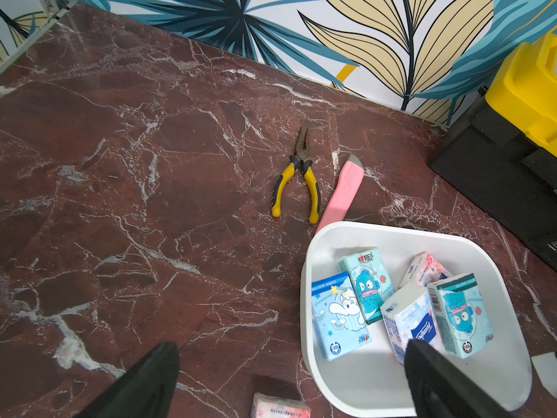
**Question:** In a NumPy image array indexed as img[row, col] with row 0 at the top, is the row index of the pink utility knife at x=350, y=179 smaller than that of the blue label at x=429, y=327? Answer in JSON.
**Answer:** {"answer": "yes"}

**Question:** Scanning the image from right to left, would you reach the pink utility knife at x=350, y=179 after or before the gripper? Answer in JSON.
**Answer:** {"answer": "before"}

